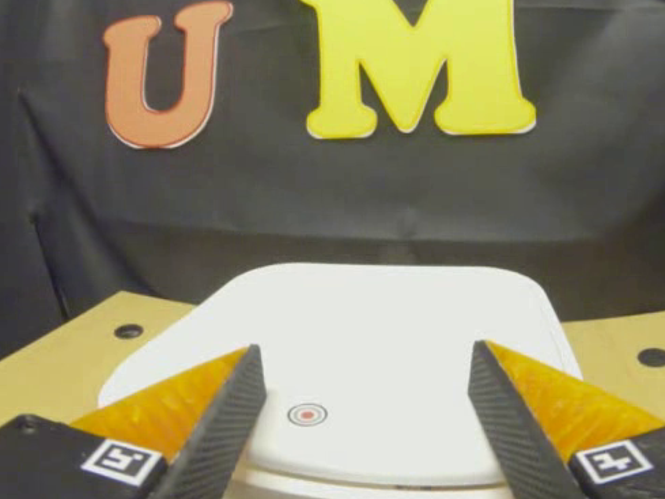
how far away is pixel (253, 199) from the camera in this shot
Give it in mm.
Estimated at 730 millimetres.
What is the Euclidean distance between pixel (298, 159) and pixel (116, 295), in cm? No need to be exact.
Close to 55 centimetres.
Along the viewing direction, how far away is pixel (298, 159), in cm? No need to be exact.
I'd estimate 68 centimetres.
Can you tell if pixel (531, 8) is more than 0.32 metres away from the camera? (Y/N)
Y
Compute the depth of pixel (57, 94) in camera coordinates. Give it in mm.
Its depth is about 787 millimetres.
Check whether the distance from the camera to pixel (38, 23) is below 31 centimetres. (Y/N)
N
